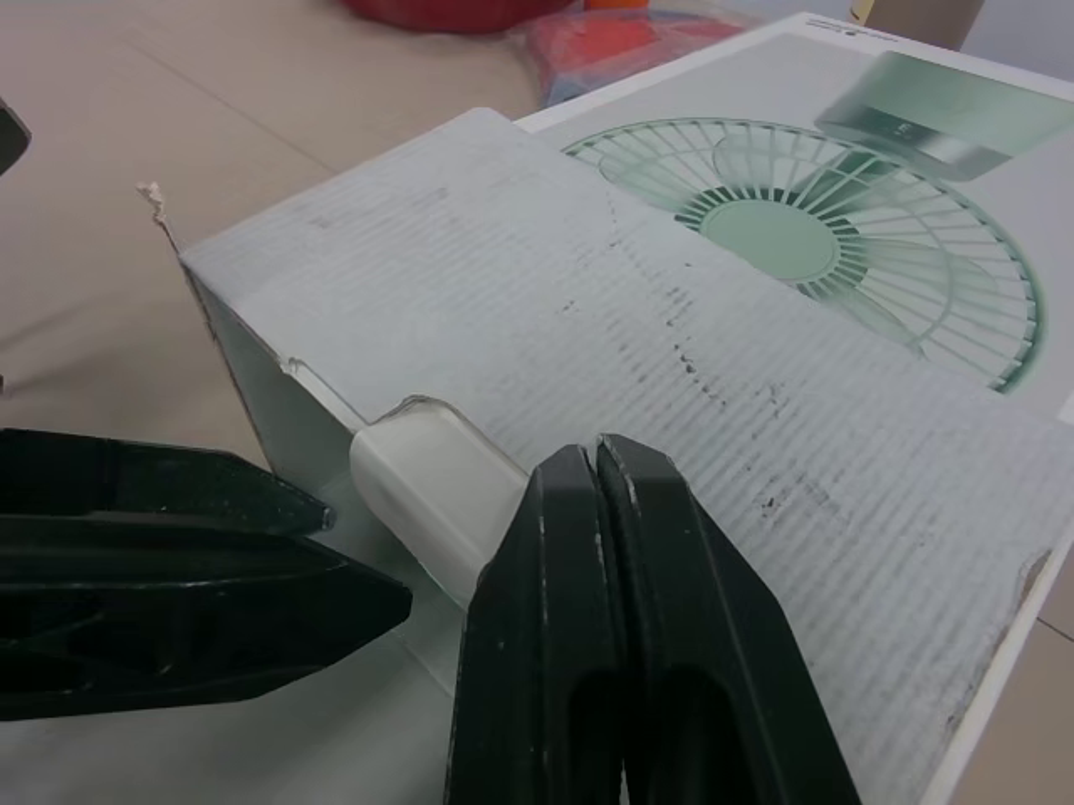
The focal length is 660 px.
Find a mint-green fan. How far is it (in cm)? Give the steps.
Position in the image: (878, 242)
Endpoints: (648, 122), (1041, 326)
Span in the image = √((1041 − 648)² + (326 − 122)²) = 443 px
Real span ≈ 10.4 cm
Distance = focal length × real span / span in the image = 660 × 10.4 / 443 = 15.5 cm
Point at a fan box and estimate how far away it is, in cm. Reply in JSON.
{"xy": [885, 175], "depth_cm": 16.4}
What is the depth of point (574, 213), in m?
0.146
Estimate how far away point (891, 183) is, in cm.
16.2
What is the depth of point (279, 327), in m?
0.118
